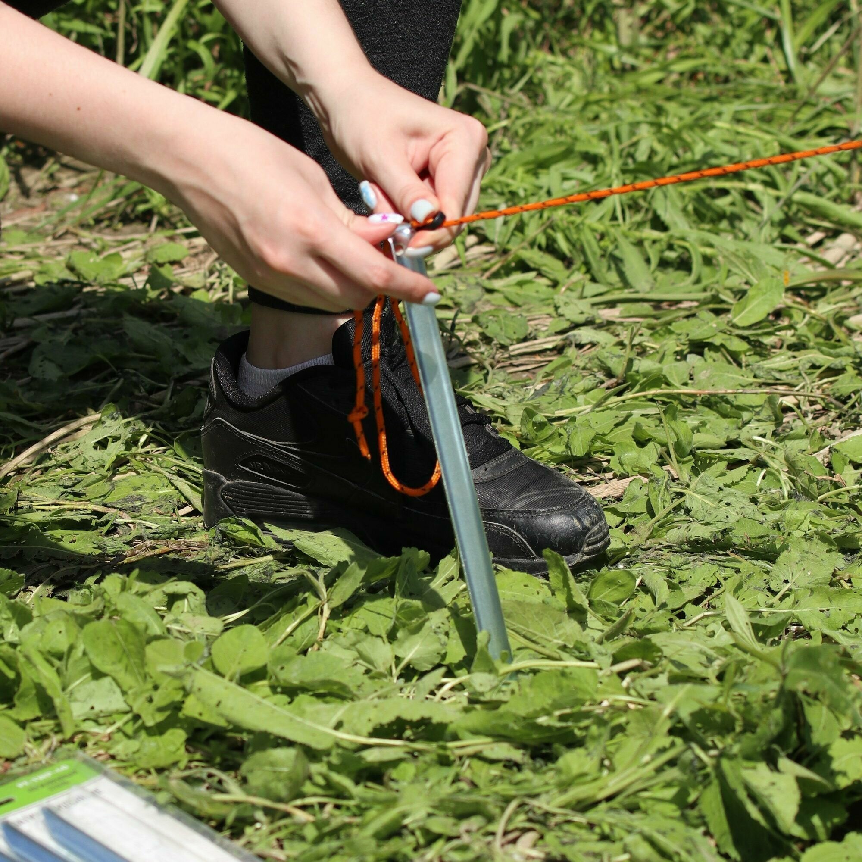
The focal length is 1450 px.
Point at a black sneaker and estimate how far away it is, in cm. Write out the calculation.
Pixel: (350, 488)
Edge pixels: (205, 416), (605, 530)
Span in the image = sqrt((605 - 205)**2 + (530 - 416)**2) = 416 px
Physical span ~ 26.1 cm
Distance from the camera = focal length * physical span / span in the image = 1450 * 26.1 / 416 = 91.0 cm
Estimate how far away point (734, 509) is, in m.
0.941
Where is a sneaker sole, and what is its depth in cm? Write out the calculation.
Pixel: (345, 518)
Edge pixels: (203, 497), (596, 556)
Span in the image = sqrt((596 - 203)**2 + (556 - 497)**2) = 397 px
Physical span ~ 25.6 cm
Distance from the camera = focal length * physical span / span in the image = 1450 * 25.6 / 397 = 93.5 cm
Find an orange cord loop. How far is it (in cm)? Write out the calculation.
Pixel: (378, 395)
Edge pixels: (376, 297), (397, 490)
Span in the image = sqrt((397 - 376)**2 + (490 - 297)**2) = 194 px
Physical span ~ 11.3 cm
Distance from the camera = focal length * physical span / span in the image = 1450 * 11.3 / 194 = 84.5 cm
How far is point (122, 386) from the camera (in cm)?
112.7
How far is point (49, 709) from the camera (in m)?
0.756
